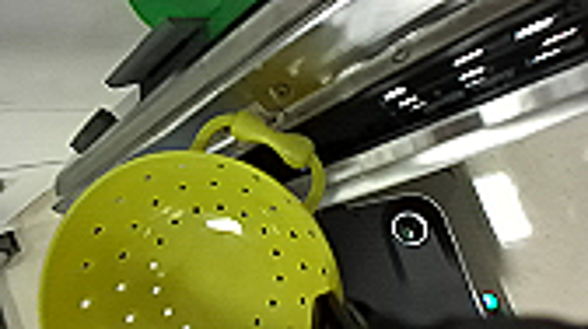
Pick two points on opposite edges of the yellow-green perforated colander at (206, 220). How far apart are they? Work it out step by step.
Real size ≈ 14.1 cm
Edge pixels: (64, 220), (313, 220)
Apparent size = 313 − 64 = 249 px
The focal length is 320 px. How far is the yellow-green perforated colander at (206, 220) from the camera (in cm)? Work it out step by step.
Depth = focal length × real size / apparent size = 320 × 14.1 / 249 = 18.1 cm
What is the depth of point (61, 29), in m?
0.565
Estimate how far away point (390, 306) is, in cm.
52.4
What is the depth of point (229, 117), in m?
0.204
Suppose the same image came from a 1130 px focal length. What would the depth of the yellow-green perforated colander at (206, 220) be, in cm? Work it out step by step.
Depth = focal length × real size / apparent size = 1130 × 14.1 / 249 = 64.0 cm
